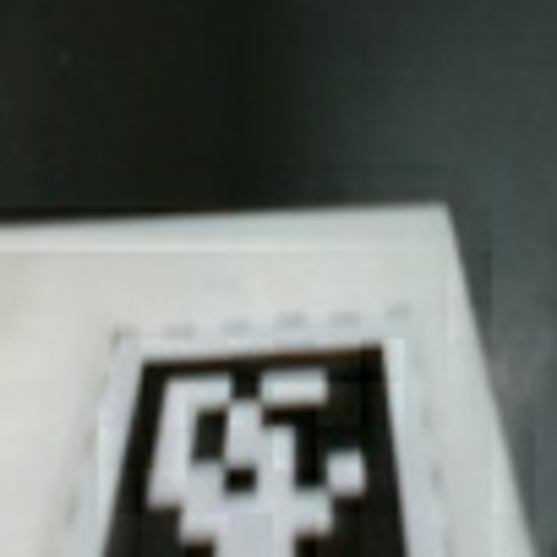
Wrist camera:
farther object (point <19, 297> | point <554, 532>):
Point <554, 532>.
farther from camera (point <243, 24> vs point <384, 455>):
Point <243, 24>.
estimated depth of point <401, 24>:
13.0 cm.
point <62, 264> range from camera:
7.5 cm.
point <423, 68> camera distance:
13.1 cm.
